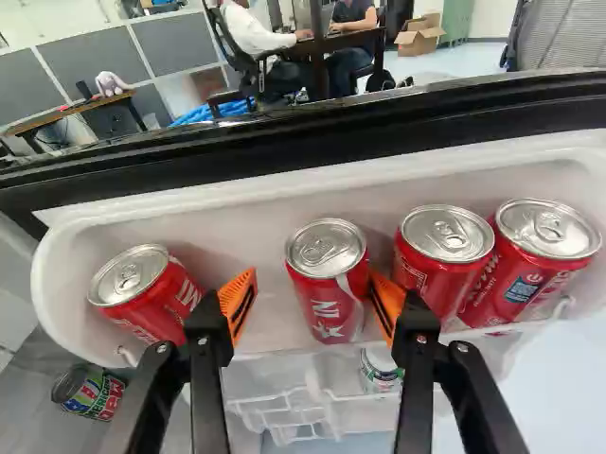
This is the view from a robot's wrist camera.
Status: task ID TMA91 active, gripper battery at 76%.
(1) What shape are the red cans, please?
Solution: The red cans are cylindrical.
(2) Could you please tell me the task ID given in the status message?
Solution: TMA91
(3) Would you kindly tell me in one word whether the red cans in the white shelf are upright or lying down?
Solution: Upright
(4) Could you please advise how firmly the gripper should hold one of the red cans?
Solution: Gently, to avoid denting it
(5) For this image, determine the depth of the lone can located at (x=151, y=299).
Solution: About 151 millimeters
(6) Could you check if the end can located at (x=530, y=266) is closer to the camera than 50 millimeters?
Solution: No
